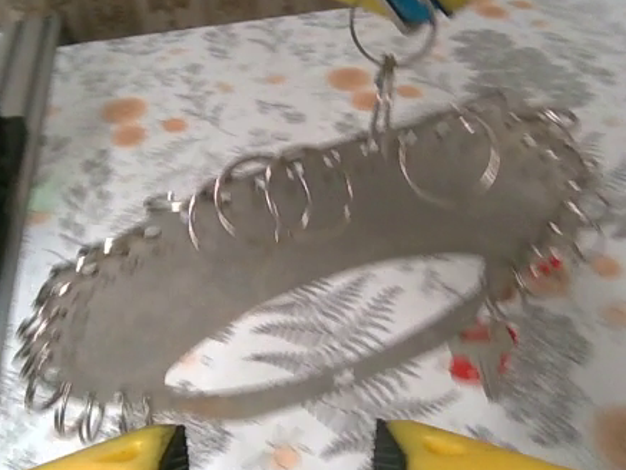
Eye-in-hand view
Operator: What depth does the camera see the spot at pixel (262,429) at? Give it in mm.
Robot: 277 mm
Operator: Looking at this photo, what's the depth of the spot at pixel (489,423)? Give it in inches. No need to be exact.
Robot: 11 in
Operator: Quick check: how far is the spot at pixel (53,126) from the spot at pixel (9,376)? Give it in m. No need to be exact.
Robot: 0.24 m
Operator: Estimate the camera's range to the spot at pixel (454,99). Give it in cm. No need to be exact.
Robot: 48 cm
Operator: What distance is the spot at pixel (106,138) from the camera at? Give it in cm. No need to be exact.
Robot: 45 cm
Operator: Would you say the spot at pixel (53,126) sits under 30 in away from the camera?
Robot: yes
